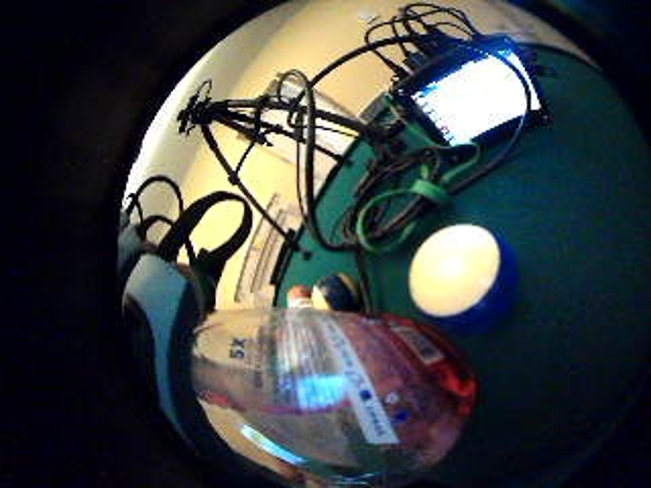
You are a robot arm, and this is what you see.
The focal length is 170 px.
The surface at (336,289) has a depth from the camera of 18.4 centimeters.
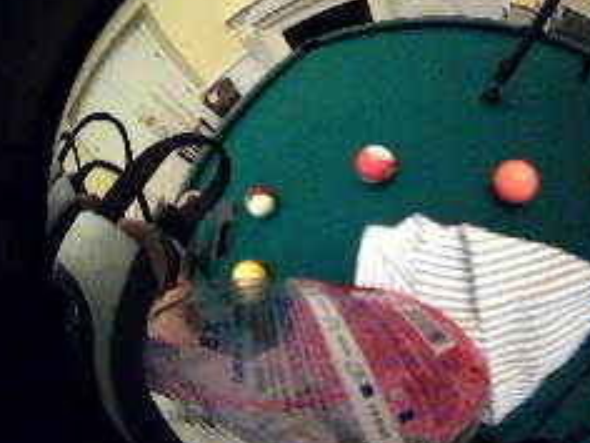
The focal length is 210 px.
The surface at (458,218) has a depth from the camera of 21.7 centimeters.
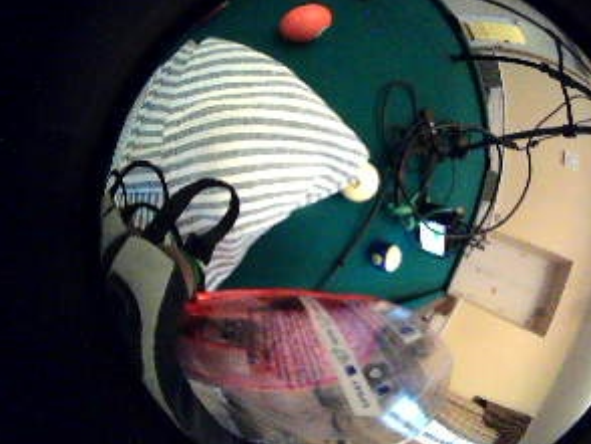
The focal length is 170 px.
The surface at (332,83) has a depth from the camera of 17.2 centimeters.
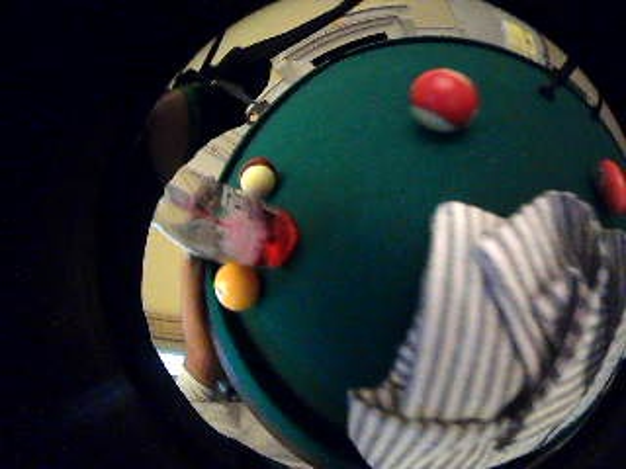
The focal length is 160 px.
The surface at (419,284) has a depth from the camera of 11.9 centimeters.
